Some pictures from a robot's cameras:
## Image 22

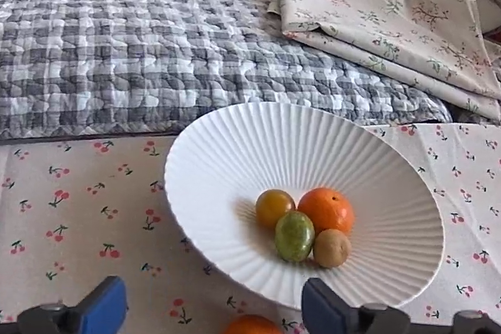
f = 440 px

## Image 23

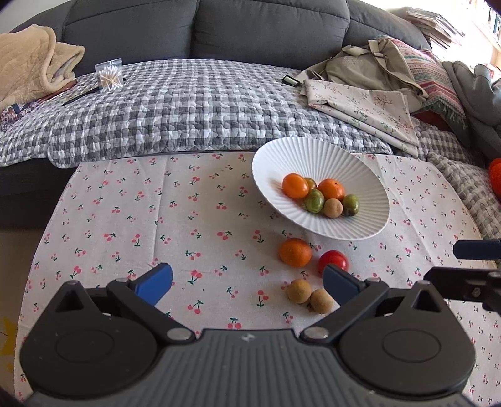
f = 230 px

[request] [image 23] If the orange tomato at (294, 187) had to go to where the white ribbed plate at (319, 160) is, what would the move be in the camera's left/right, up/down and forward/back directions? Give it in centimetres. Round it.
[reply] 6 to the right, 6 up, 8 forward
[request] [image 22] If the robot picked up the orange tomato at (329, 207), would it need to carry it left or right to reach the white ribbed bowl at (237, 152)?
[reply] left
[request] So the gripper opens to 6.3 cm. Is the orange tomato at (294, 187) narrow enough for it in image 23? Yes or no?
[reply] Yes
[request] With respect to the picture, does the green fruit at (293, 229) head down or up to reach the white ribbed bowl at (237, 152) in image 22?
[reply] up
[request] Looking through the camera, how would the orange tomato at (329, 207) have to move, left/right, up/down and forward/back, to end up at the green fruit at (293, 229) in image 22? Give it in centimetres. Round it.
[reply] 3 to the left, 1 down, 2 back
